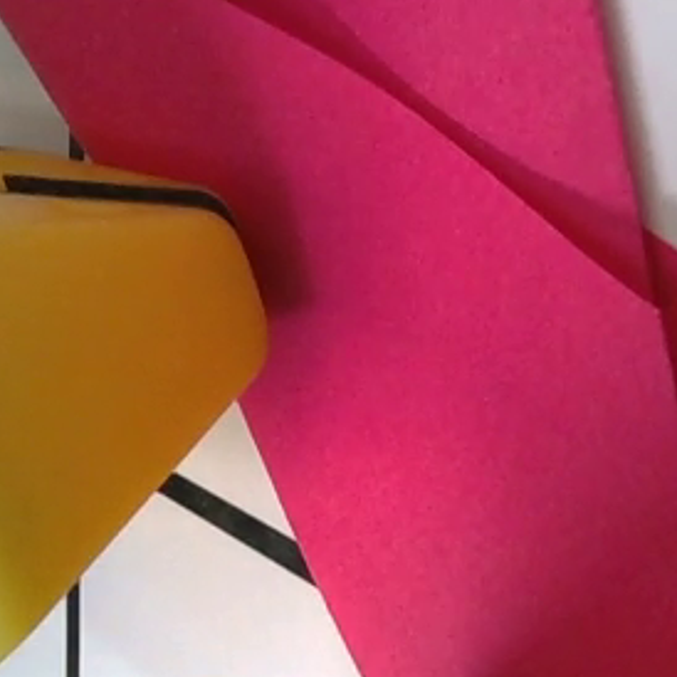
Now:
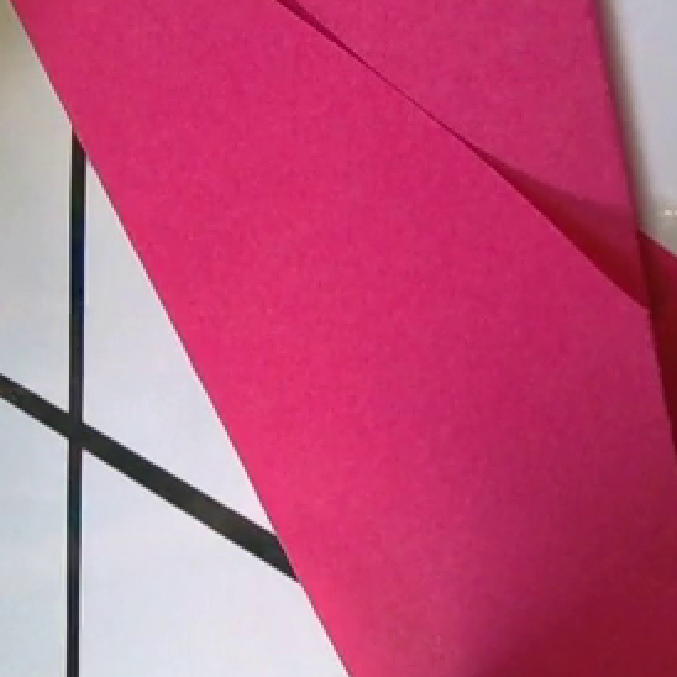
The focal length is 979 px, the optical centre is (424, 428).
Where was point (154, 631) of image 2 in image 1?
[156, 628]
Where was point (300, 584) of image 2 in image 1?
[314, 585]
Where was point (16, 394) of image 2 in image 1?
hidden
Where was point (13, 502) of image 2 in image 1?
hidden
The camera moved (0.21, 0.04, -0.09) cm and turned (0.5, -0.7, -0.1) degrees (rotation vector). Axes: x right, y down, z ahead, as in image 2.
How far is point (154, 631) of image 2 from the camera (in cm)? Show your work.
Match in image 1: (156, 628)
Lens distortion: small
With the camera's turn undone = (156, 628) rotated by (-0.5, 0.7, 0.1) degrees = (168, 636)
Shift in x = 168 − 154 = 14 px
Pixels from centre = 168 − 424 = -256 px
Depth = (focal length × move right − pixels from centre × move ahead) ÷ shift = (979 × 0.21 − (-256) × (-0.09)) ÷ 14 = (205.59 − 23.04) ÷ 14 = 182.55 ÷ 14 = 13.0 cm
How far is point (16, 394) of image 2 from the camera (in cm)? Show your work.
Match in image 1: hidden, so can't triangulate
Depth by eye ≈ 15.1 cm
